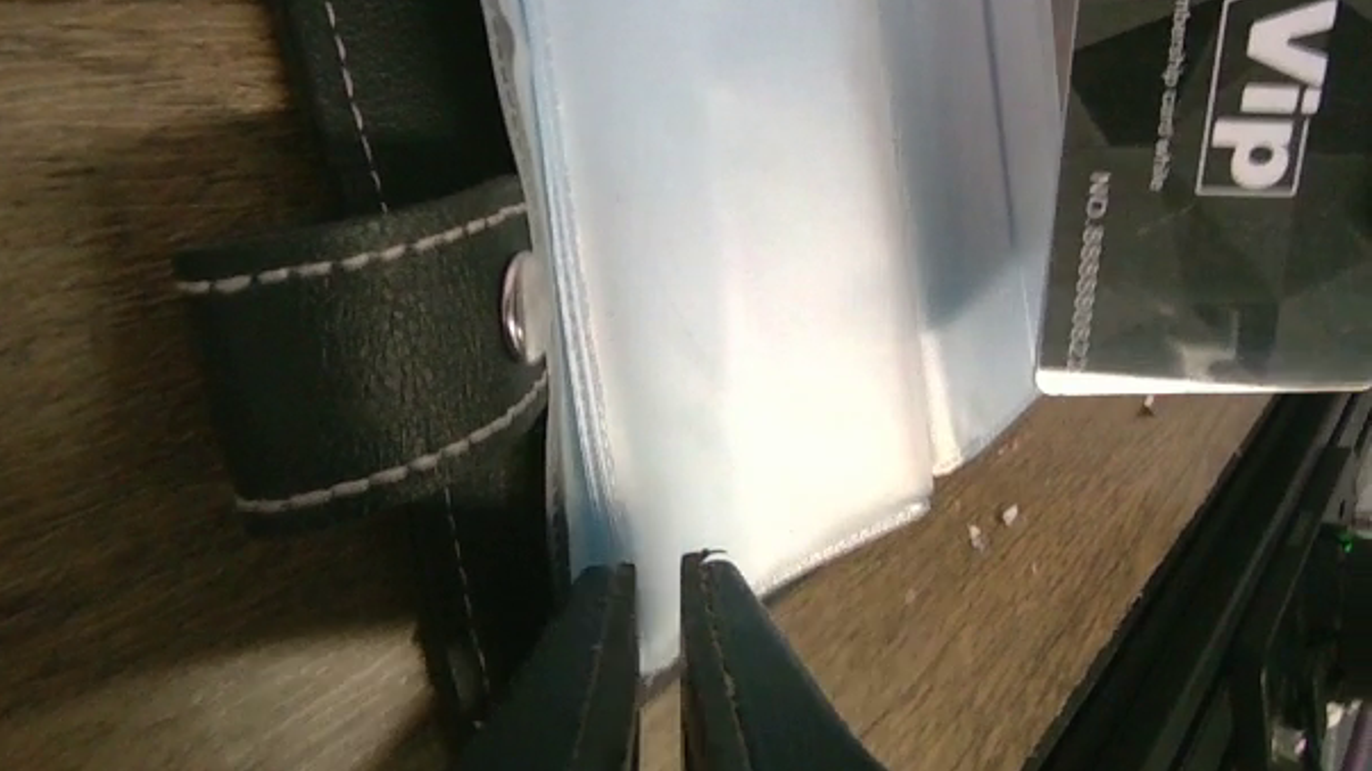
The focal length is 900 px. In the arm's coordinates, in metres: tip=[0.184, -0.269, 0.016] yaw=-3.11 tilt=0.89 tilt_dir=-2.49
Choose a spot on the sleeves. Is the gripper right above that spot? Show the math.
Sleeves: at (715, 194)
Going straight down, the gripper lands at: (658, 616)
Gap right in the image ≈ 0.005 m
Gap up in the image ≈ 0.046 m
Image right, in the arm's axes = (cos(yaw), sin(yaw)) = (cos(-3.11), sin(-3.11)) = (-1.000, -0.032)
Image up, in the arm's axes = (-sin(yaw), cos(yaw)) = (0.032, -1.000)
Move = gap right × image right + gap up × image up = 0.005 × (-1.000, -0.032) + 0.046 × (0.032, -1.000) = (-0.004, -0.046) m
Target = tip + move = (0.184, -0.269) + (-0.004, -0.046) = (0.180, -0.315) m
Distance to move = √((-0.004)² + (-0.046)²) = 0.046 m
Lined up (within 0.02 m)? 0.046 ≥ 0.02, so no
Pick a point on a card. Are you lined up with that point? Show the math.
Card: at (1211, 60)
Going straight down, the gripper lands at: (658, 616)
Gap right in the image ≈ 0.065 m
Gap up in the image ≈ 0.066 m
Image right, in the arm's axes = (cos(yaw), sin(yaw)) = (cos(-3.11), sin(-3.11)) = (-1.000, -0.032)
Image up, in the arm's axes = (-sin(yaw), cos(yaw)) = (0.032, -1.000)
Move = gap right × image right + gap up × image up = 0.065 × (-1.000, -0.032) + 0.066 × (0.032, -1.000) = (-0.063, -0.068) m
Target = tip + move = (0.184, -0.269) + (-0.063, -0.068) = (0.121, -0.337) m
Distance to move = √((-0.063)² + (-0.068)²) = 0.093 m
Lined up (within 0.02 m)? 0.093 ≥ 0.02, so no
